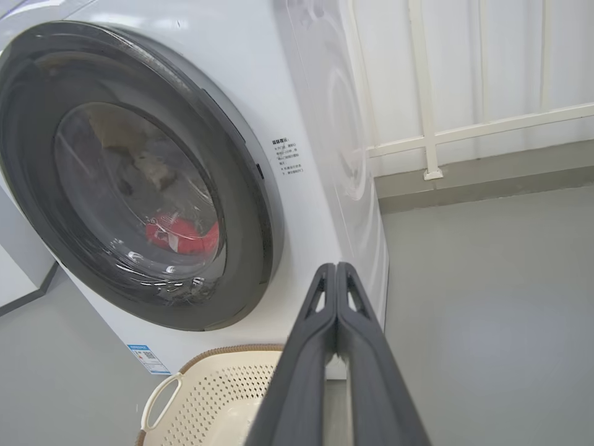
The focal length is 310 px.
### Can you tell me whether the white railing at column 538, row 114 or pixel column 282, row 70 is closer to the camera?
Pixel column 282, row 70.

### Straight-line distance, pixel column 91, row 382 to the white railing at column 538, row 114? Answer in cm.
165.3 centimetres.

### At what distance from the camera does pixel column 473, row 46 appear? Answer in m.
0.966 metres.

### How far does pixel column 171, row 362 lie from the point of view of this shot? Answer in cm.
71.5 centimetres.

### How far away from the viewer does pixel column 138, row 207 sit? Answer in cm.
61.6 centimetres.

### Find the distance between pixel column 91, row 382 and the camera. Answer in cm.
87.1 centimetres.

